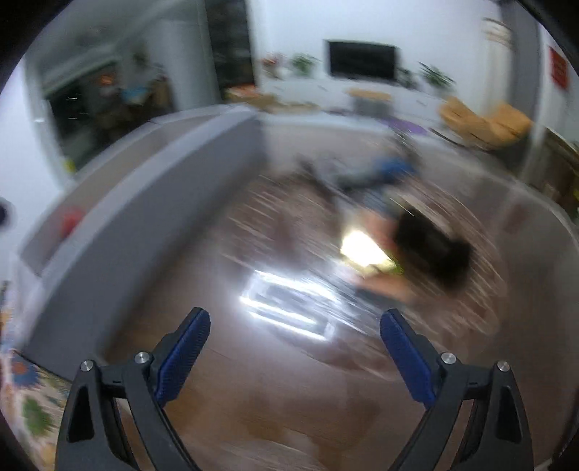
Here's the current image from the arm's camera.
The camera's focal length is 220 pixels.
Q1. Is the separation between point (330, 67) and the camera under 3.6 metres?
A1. yes

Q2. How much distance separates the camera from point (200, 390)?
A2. 0.140 metres

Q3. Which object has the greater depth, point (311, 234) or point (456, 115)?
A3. point (456, 115)

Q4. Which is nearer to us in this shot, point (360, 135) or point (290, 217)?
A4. point (290, 217)

